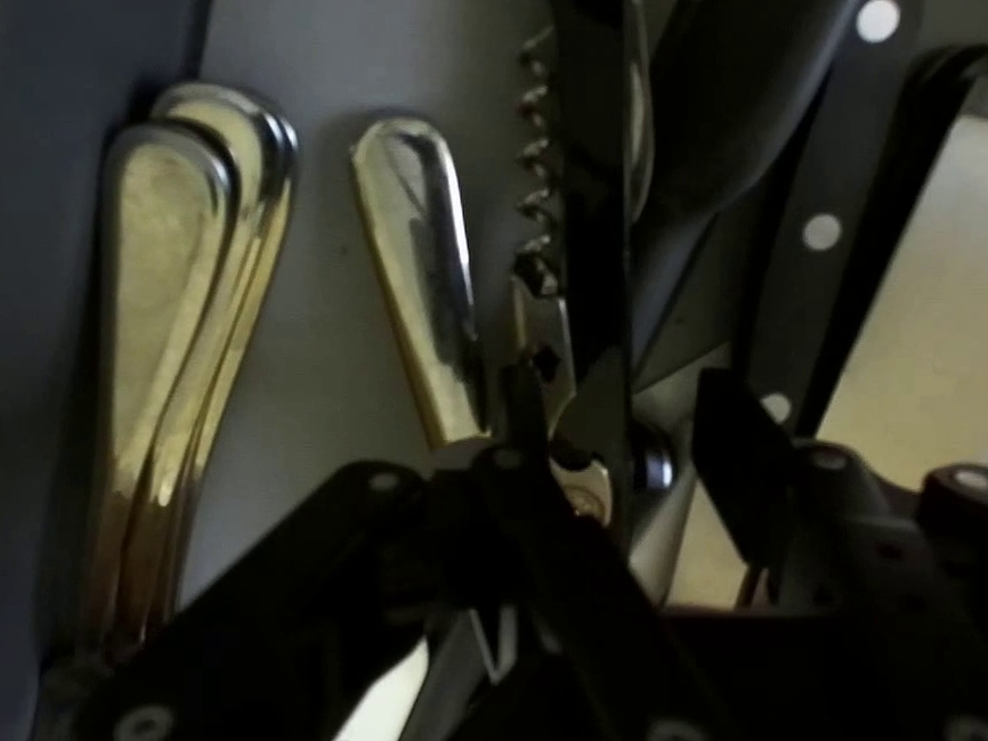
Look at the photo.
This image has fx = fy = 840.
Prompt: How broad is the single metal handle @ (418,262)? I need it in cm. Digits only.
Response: 1.8

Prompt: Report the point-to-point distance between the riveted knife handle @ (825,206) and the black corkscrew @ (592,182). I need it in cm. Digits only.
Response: 4.7

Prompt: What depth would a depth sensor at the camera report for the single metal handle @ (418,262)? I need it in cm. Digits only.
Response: 16.9

